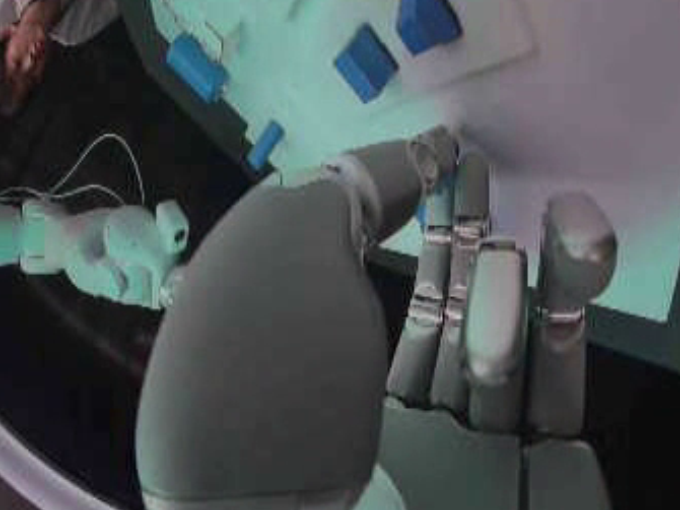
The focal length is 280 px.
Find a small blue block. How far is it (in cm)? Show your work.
Pixel: (364, 64)
Edges: (349, 42), (382, 86)
Apparent span = √((382 − 349)² + (86 − 42)²) = 55 px
Actual span ≈ 2.0 cm
Distance from the camera = focal length × actual span / apparent span = 280 × 2.0 / 55 = 10.2 cm
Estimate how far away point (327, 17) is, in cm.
11.3
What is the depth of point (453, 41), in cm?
8.6
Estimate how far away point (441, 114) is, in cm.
12.6
